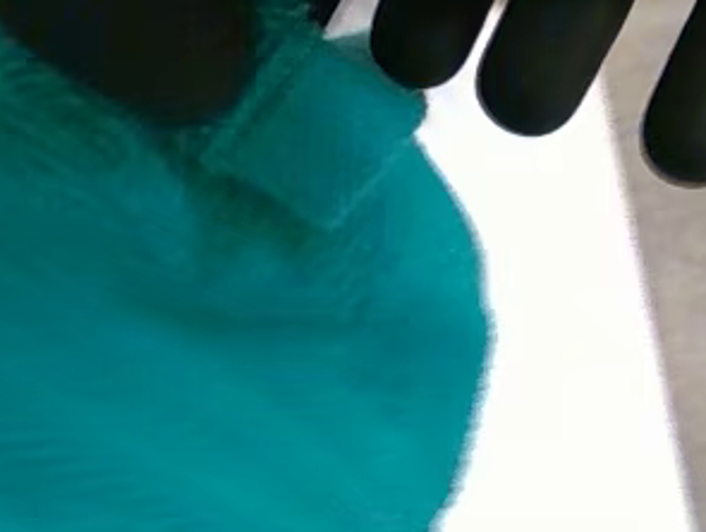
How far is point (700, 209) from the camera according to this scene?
69.7cm

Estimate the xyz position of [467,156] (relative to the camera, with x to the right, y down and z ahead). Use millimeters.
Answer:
(52, -49, 420)

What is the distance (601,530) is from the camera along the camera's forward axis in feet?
1.437

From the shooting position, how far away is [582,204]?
1.955 ft

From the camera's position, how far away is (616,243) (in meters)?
0.655

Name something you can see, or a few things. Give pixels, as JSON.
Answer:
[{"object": "green towel", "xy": [75, 437]}]

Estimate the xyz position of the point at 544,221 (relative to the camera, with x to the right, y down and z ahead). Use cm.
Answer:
(10.3, -2.4, 50.1)

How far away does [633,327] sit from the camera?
625mm

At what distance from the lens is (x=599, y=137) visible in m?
0.717

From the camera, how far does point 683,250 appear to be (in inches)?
27.29

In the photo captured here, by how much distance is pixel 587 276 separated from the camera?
1.795ft
